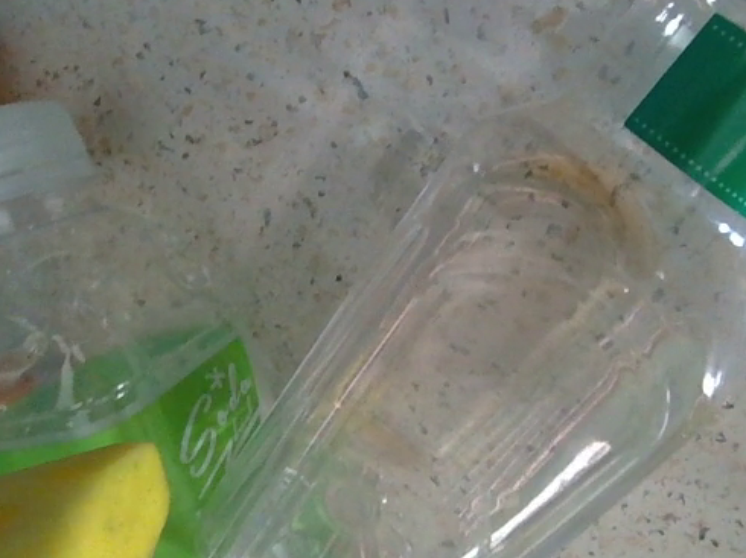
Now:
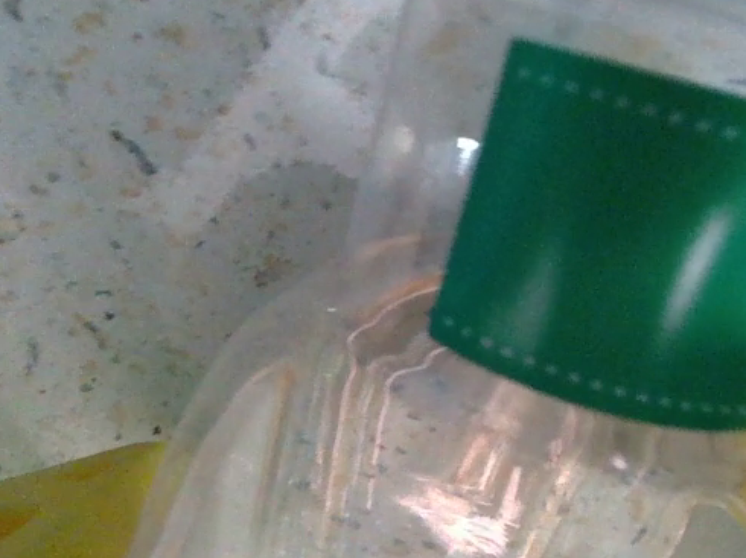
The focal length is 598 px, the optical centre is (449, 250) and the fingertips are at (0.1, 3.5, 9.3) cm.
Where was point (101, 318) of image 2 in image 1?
[315, 195]
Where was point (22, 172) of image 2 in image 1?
[283, 96]
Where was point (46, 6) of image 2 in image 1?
out of view
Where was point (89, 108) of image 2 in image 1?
[332, 56]
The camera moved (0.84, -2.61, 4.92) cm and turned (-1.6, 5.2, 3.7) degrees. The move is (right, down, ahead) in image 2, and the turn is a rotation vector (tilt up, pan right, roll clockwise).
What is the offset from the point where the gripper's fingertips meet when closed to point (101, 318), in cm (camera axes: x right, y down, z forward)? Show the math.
In image 1: (315, 195)
Lens distortion: small
With the camera's turn undone = (315, 195) rotated by (1.6, -5.2, -3.7) degrees = (252, 187)
Disparity in x = 252 - 101 = 151 px
Pixels from centre = 252 - 449 = -197 px
Depth = (focal length * move right - pixels from centre * move ahead) / disparity = (598 * 0.84 - (-197) * 4.92) / 151 = (502.32 - (-969.24)) / 151 = 1471.56 / 151 = 9.7 cm
Right of the camera = (x - centre x) * depth / focal length = (101 - 449) * 9.7 / 598 = -5.6 cm
Down from the camera = (y - centre y) * depth / focal length = (318 - 250) * 9.7 / 598 = 1.1 cm
From the fingertips = (right, down, depth) - fingertips = (-5.6, 1.1, 9.7) - (0.1, 3.5, 9.3) = (-5.7, -2.4, 0.4) cm
Would closing now pinch that exact spot? no
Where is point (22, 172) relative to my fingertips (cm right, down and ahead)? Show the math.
In image 1: (283, 96)
Lens distortion: small
With the camera's turn undone = (283, 96) rotated by (1.6, -5.2, -3.7) degrees = (211, 86)
Disparity in x = 211 - 22 = 189 px
Pixels from centre = 211 - 449 = -238 px
Depth = (focal length * move right - pixels from centre * move ahead) / disparity = (598 * 0.84 - (-238) * 4.92) / 189 = (502.32 - (-1170.96)) / 189 = 1673.28 / 189 = 8.9 cm
Right of the camera = (x - centre x) * depth / focal length = (22 - 449) * 8.9 / 598 = -6.4 cm
Down from the camera = (y - centre y) * depth / focal length = (172 - 250) * 8.9 / 598 = -1.2 cm
From the fingertips = (right, down, depth) - fingertips = (-6.4, -1.2, 8.9) - (0.1, 3.5, 9.3) = (-6.5, -4.7, -0.4) cm
Would closing now pinch that exact spot? no
